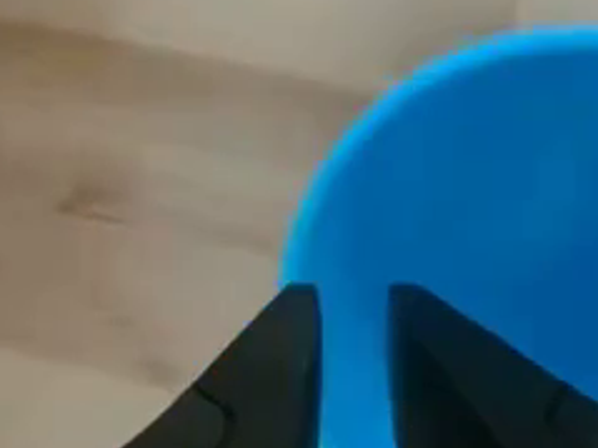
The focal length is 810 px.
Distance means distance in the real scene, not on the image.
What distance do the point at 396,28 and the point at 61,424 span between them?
0.151m

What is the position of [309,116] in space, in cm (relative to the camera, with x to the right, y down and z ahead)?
(0.2, -2.8, 20.8)

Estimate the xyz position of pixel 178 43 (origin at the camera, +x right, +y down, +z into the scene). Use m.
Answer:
(-0.031, -0.047, 0.210)

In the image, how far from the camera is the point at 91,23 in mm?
212

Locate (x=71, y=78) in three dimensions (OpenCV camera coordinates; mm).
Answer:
(-62, -39, 217)

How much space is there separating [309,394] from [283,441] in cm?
1.2

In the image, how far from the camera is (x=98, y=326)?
0.768 ft

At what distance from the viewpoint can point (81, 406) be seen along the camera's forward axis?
242 millimetres

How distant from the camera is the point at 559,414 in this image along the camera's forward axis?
0.232 feet

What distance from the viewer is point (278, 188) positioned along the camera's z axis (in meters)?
0.214

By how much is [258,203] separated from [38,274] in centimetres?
6.9

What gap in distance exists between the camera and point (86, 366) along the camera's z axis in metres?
0.238

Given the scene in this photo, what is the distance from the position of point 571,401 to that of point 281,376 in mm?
26

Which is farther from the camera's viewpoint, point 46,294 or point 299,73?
point 46,294

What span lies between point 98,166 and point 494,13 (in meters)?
0.112

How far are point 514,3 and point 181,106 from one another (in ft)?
0.289

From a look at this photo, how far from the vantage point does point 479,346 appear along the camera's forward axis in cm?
8.6

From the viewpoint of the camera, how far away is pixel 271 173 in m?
0.214

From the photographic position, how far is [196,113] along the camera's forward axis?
0.213 metres
